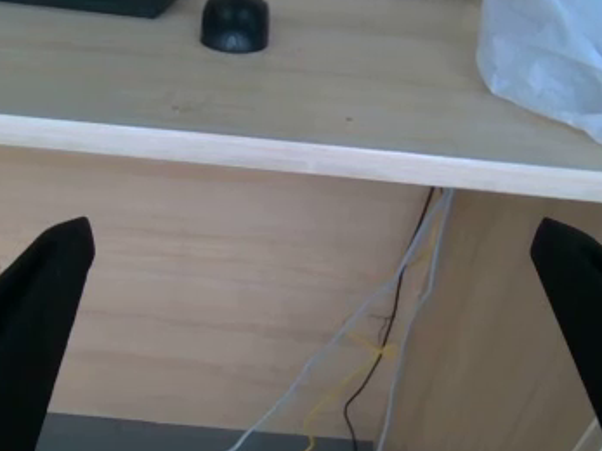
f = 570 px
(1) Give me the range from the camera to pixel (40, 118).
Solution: Around 30 centimeters
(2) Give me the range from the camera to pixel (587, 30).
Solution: Around 34 centimeters
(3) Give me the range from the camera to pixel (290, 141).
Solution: Around 30 centimeters
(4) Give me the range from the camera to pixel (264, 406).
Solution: Around 115 centimeters
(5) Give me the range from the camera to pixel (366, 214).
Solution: Around 88 centimeters
